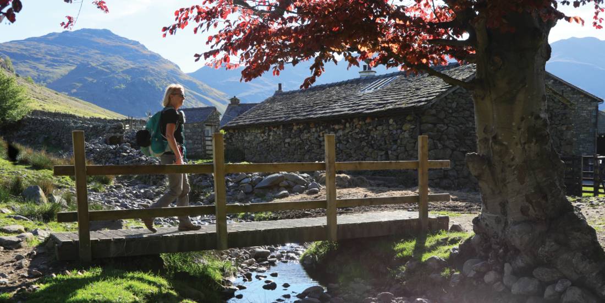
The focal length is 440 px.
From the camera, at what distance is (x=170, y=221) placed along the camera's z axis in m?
9.98

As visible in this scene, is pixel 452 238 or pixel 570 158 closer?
pixel 452 238

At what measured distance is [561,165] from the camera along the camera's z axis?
516 centimetres

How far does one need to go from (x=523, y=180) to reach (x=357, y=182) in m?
9.15

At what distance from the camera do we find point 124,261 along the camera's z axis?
17.7 ft

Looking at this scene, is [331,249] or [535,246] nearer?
[535,246]

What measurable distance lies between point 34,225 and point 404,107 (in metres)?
11.4

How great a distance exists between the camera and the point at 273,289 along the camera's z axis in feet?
20.9

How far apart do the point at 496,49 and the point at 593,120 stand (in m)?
25.7

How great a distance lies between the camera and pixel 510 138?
513cm

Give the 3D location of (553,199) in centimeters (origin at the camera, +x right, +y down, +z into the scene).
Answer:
(286, 54, 505)

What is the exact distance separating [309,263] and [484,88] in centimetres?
410

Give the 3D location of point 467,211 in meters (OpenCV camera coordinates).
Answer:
(3.66, 1.32, 9.82)

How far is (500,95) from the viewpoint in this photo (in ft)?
17.0

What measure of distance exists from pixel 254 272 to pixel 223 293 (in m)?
1.36

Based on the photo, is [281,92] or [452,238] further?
[281,92]

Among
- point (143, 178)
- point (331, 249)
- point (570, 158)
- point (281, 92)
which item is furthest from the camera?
point (281, 92)

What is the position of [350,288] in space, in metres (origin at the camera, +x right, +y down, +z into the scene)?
(0.67, 1.92, 6.21)

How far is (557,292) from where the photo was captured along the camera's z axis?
445 centimetres

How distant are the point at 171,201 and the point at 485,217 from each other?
12.9 ft

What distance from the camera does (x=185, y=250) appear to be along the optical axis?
17.8 ft

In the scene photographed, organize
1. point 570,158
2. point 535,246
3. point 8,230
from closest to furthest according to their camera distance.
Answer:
1. point 535,246
2. point 8,230
3. point 570,158

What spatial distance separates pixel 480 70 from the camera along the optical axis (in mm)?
5410
